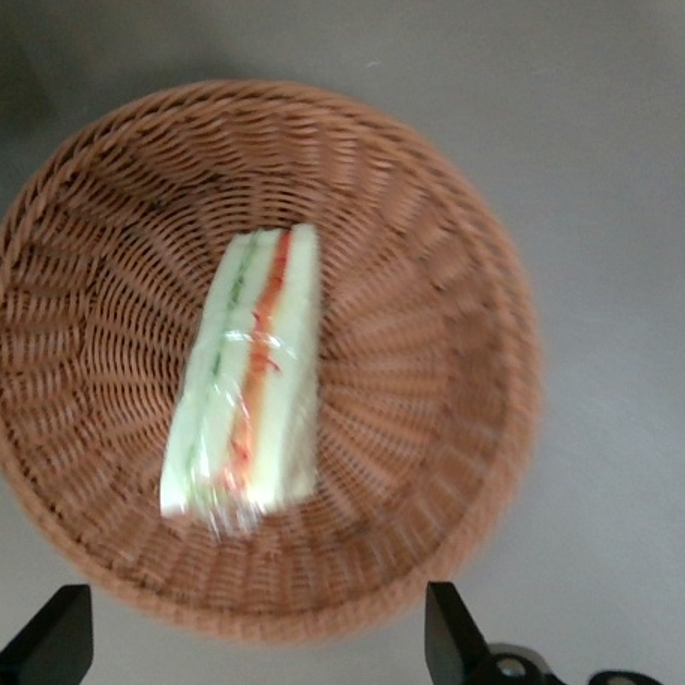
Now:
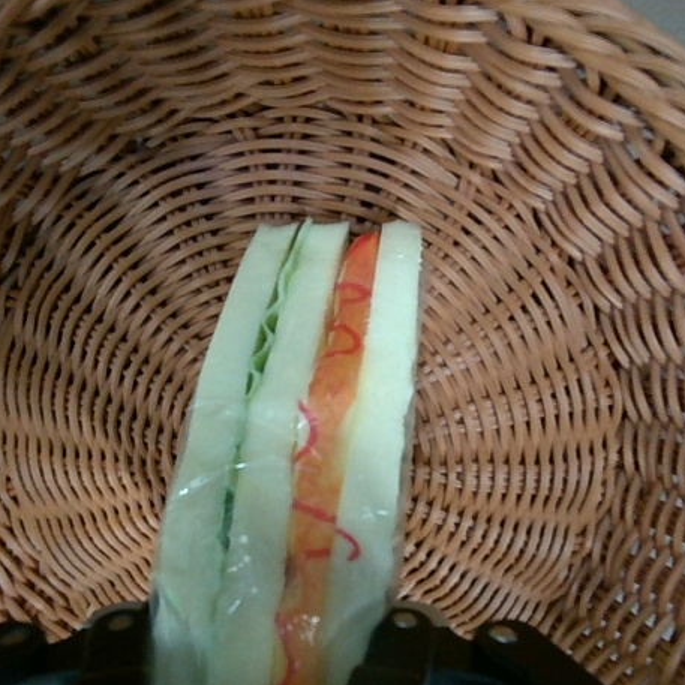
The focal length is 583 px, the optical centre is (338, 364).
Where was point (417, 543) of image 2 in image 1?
[345, 418]
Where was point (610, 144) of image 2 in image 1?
[391, 173]
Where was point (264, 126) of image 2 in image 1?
[219, 188]
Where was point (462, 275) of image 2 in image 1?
[342, 253]
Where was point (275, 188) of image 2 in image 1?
[230, 221]
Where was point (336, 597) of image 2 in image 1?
[271, 398]
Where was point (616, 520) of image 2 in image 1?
[452, 381]
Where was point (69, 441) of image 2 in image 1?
[132, 385]
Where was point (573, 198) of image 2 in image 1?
[385, 202]
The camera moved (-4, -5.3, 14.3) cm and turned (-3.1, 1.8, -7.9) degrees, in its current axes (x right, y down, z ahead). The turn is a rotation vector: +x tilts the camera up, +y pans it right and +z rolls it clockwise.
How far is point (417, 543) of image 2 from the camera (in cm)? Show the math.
Match in image 1: (345, 418)
Lens distortion: small
Without the rotation = (345, 418) rotated by (3.1, -1.8, 7.9) degrees = (321, 386)
Shift in y = 386 - 543 = -157 px
Pixels from centre = 386 - 364 = 22 px
Depth = (focal length · move down - pixels from centre · move ahead) / shift = (583 · (-5.3) - 22 · 14.3) / (-157) = (-3089.9 - 314.6) / (-157) = -3404.5 / (-157) = 21.7 cm
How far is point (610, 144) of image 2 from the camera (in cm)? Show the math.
Match in image 1: (391, 173)
Lens distortion: small
Without the rotation = (391, 173) rotated by (3.1, -1.8, 7.9) degrees = (402, 146)
Shift in x = 402 - 610 = -208 px
Pixels from centre = 402 - 338 = 64 px
Depth = (focal length · move right - pixels from centre · move ahead) / shift = (583 · (-4) - 64 · 14.3) / (-208) = (-2332 - 915.2) / (-208) = -3247.2 / (-208) = 15.6 cm
